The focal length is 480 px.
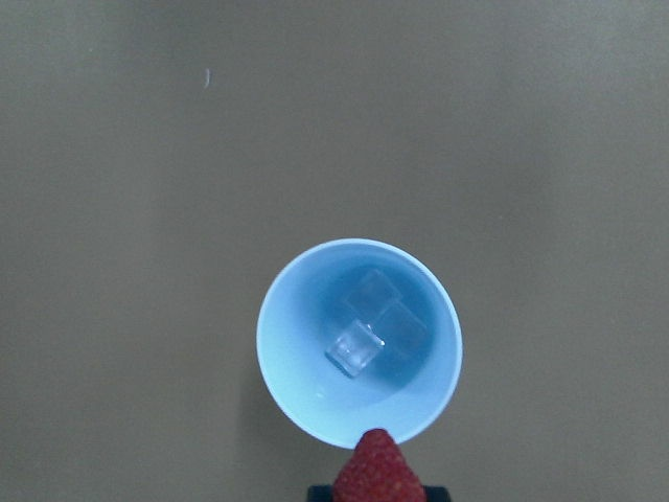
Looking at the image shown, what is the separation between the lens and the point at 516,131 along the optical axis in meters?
0.25

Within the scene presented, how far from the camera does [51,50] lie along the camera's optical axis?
0.30 meters

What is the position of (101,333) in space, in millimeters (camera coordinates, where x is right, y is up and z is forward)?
(-140, -50, 289)

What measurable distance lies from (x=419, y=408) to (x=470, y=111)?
0.16 m

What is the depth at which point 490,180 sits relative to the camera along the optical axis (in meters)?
0.25

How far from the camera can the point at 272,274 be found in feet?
0.89

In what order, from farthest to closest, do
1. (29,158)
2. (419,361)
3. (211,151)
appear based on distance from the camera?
(29,158)
(211,151)
(419,361)

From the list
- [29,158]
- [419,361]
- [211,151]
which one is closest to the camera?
[419,361]

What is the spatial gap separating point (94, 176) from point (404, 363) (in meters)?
0.21

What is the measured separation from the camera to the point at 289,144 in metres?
0.27

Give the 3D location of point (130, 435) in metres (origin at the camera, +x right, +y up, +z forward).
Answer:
(-0.121, -0.109, 0.283)

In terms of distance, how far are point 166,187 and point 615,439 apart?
0.902 ft

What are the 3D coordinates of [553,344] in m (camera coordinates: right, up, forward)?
(0.110, -0.048, 0.244)

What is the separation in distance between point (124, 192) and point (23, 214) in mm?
71

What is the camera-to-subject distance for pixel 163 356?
11.10 inches

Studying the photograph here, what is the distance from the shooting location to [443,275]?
0.837 feet

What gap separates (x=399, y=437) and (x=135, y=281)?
18.6 cm

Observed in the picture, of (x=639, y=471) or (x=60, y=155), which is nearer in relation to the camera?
(x=639, y=471)

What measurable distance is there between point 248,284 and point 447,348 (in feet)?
0.42

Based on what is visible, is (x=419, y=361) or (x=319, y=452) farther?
(x=319, y=452)

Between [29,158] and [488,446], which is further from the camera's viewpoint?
[29,158]

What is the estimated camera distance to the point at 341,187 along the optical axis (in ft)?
0.88

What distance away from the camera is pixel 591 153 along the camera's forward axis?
0.24 meters
